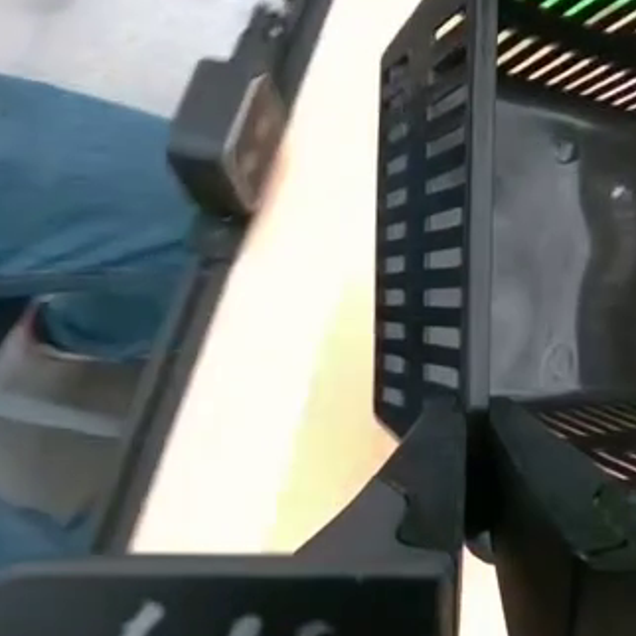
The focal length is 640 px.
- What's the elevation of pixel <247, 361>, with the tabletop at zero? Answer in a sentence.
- Measured up from the tabletop, pixel <247, 361> is at 0 mm.
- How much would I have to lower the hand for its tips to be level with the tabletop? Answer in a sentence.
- To bring its tips level with the tabletop, the hand must descend 151 mm.
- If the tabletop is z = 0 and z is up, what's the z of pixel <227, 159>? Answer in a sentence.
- Pixel <227, 159> is 49 mm above the tabletop.
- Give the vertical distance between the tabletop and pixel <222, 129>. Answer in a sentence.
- Relative to the tabletop, the height of pixel <222, 129> is 51 mm.
